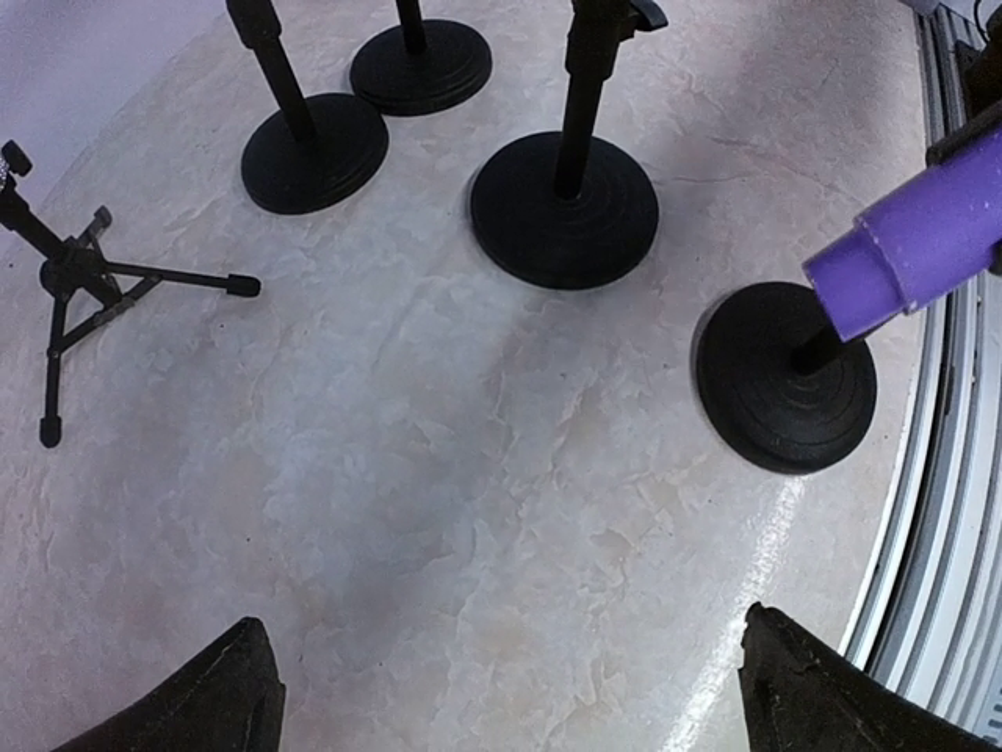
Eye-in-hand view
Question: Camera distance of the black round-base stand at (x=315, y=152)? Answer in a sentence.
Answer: In camera coordinates, the black round-base stand at (x=315, y=152) has a depth of 34.1 centimetres.

